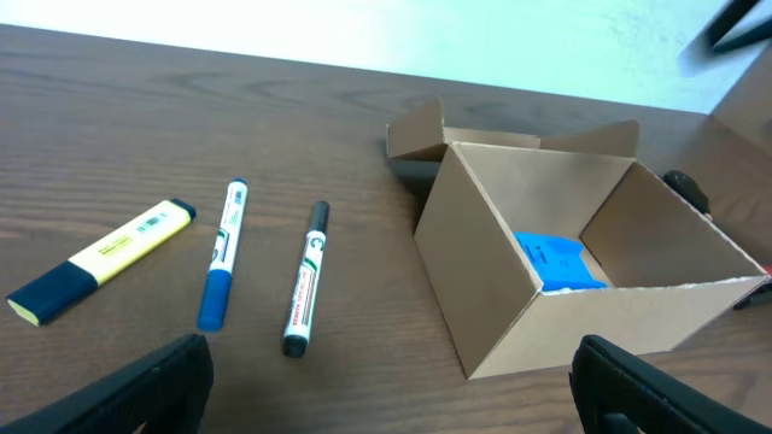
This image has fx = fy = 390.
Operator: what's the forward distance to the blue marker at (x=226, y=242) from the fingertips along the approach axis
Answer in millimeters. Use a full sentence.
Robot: The axial distance from the jaws to the blue marker at (x=226, y=242) is 171 millimeters.
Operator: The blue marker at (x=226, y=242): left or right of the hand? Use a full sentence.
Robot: In the photo, the blue marker at (x=226, y=242) is found to the left of the gripper.
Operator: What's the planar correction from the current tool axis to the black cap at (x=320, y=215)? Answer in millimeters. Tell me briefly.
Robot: Go 56 millimeters to the left and 68 millimeters down.
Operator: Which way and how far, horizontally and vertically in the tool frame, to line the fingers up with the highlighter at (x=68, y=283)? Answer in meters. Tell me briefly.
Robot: Go 0.189 meters to the left and 0.063 meters down.
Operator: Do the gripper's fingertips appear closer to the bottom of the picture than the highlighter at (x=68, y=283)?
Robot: Yes.
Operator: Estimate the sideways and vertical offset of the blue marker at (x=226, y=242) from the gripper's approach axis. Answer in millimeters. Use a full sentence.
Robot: Move the gripper 115 millimeters to the left and 66 millimeters down.
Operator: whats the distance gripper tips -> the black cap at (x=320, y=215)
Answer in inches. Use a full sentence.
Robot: The Euclidean distance from the gripper fingertips to the black cap at (x=320, y=215) is 9.4 inches.
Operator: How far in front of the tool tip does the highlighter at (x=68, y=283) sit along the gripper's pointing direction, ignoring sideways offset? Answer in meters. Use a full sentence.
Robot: The forward offset of the highlighter at (x=68, y=283) from the gripper's fingertips along the approach axis is 0.117 meters.
